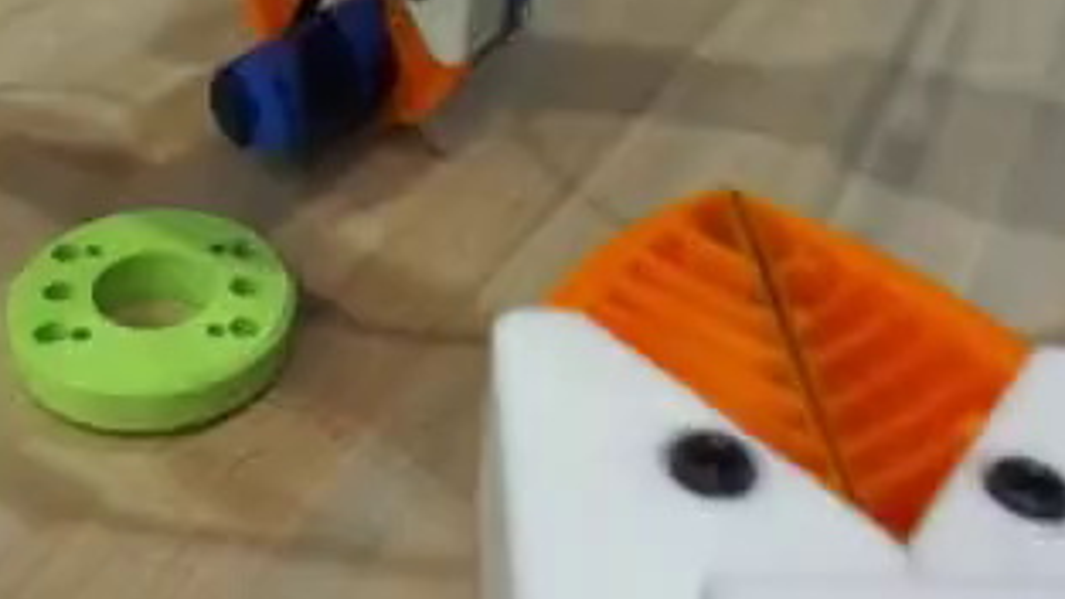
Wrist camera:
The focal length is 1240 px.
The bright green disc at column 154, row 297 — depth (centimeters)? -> Maybe 40.8 centimeters.
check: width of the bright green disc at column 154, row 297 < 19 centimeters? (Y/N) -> Y
